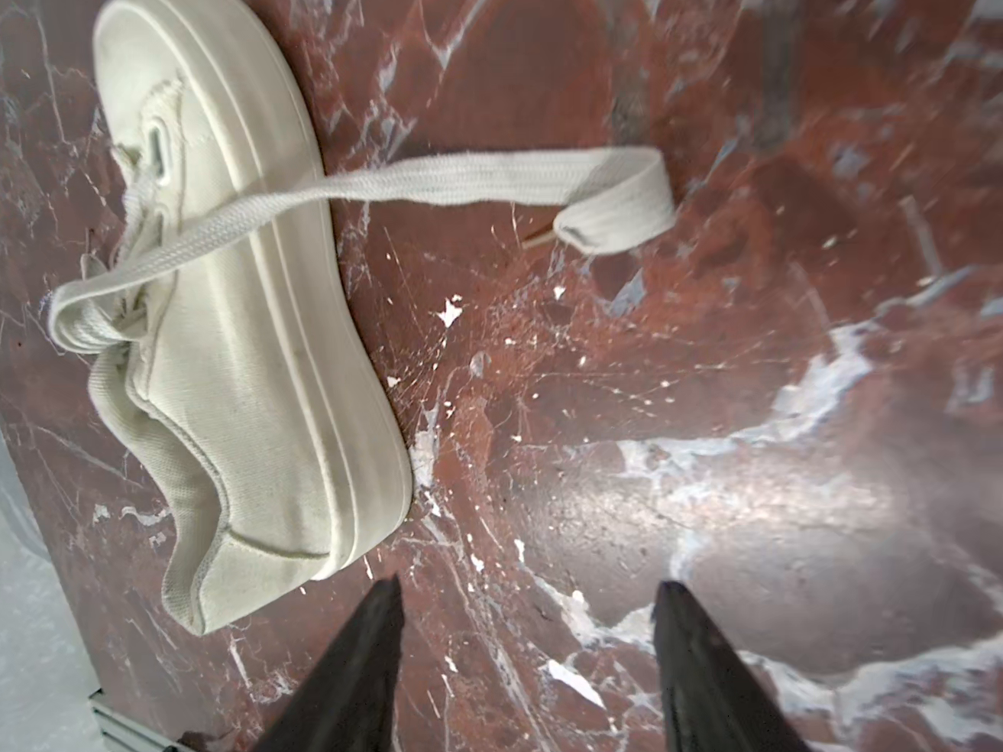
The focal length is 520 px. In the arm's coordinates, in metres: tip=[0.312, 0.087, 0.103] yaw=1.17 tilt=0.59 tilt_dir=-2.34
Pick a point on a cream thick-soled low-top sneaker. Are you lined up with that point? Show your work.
Cream thick-soled low-top sneaker: pixel (237, 389)
Going straight down, the gripper lands at: (668, 401)
Error right in the image ≈ -0.145 m
Error up in the image ≈ -0.005 m (measured in the arm's xy plane; from this camera angle, the point appears above the landing spot)
Image right, in the arm's axes = (cos(yaw), sin(yaw)) = (cos(1.17), sin(1.17)) = (0.390, 0.921)
Image up, in the arm's axes = (-sin(yaw), cos(yaw)) = (-0.921, 0.390)
Move = error right * image right + error up * image up = -0.145 * (0.390, 0.921) + (-0.005) * (-0.921, 0.390) = (-0.052, -0.135) m
Target = tip + move = (0.312, 0.087) + (-0.052, -0.135) = (0.260, -0.048) m
Length of the move = sqrt((-0.052)^2 + (-0.135)^2) = 0.145 m
Lined up (within 0.02 m)? 0.145 >= 0.02, so no
